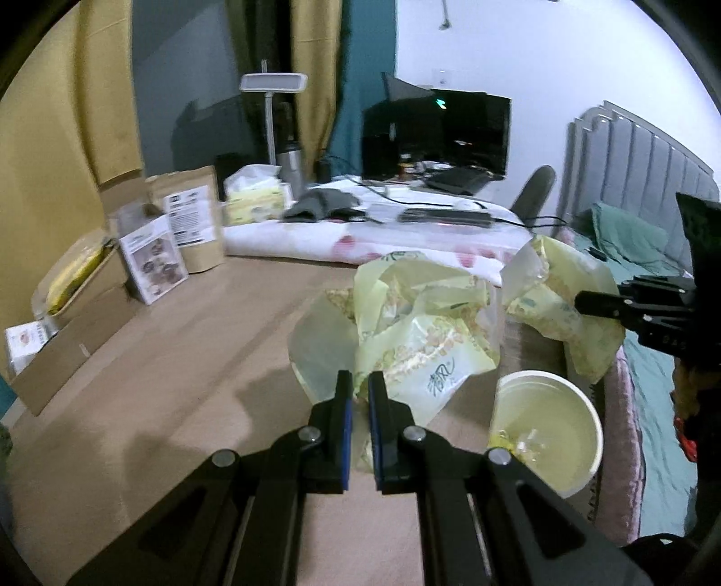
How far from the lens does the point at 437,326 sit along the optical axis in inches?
5.81

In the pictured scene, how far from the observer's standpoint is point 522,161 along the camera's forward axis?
1.276 metres

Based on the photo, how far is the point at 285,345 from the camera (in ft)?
0.951

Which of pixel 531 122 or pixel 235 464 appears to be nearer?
pixel 235 464

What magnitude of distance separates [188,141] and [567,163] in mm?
1897

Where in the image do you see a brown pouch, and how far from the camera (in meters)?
(194, 225), 0.398 meters

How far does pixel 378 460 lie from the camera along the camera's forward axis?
69 millimetres

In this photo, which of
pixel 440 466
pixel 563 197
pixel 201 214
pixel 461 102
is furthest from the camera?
pixel 563 197

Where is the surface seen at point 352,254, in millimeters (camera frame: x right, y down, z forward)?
(-6, -77, 400)

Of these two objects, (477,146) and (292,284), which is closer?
(292,284)

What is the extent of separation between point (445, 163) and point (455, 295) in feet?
4.226

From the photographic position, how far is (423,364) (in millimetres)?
135

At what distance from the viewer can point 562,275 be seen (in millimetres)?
175

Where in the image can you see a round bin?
[548, 428]

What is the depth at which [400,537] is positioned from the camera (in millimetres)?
136

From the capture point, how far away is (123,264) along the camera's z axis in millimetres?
310

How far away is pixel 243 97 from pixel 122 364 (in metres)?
0.872

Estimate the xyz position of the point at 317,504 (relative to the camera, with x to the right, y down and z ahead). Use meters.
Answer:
(-0.028, 0.139, 0.158)

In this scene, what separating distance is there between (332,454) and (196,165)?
843mm

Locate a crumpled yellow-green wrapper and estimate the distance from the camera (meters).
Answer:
(419, 333), 0.141 meters

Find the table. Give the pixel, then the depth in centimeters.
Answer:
[180,361], 26.9 centimeters
